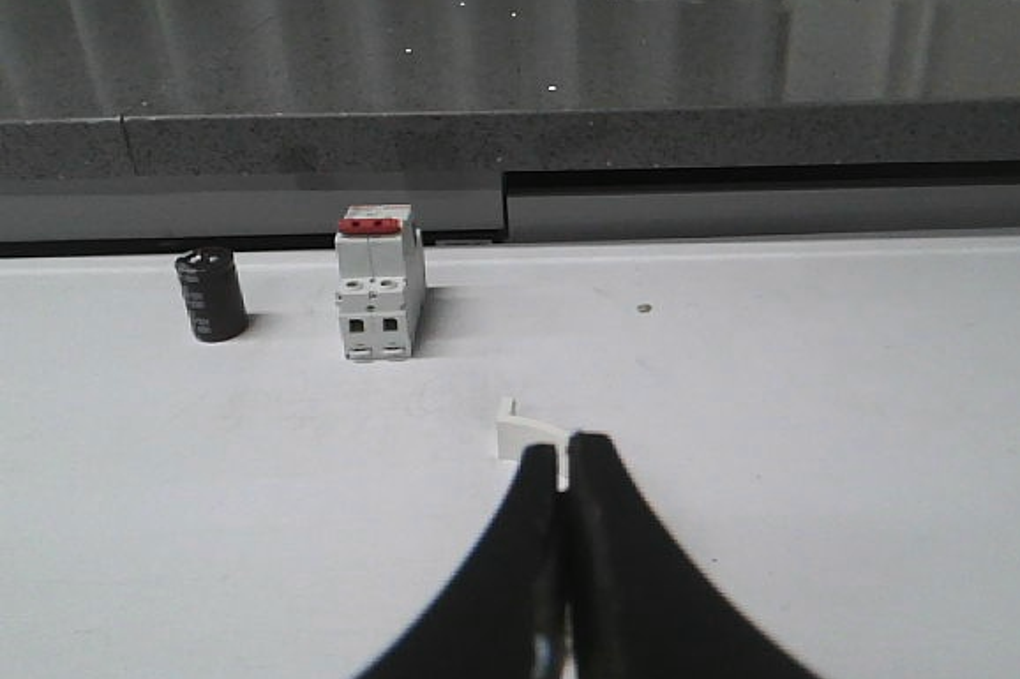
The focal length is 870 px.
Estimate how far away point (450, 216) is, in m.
0.58
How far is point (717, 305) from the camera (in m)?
0.51
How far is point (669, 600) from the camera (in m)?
0.07
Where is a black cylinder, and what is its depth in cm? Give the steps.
Location: (214, 295)
Opposite edges: (200, 247), (223, 341)
Size in the image = sqrt((223 - 200)^2 + (341 - 247)^2) = 97 px
Physical size: about 5.4 cm
Distance from the camera = focal length * physical size / size in the image = 870 * 5.4 / 97 = 48.4 cm
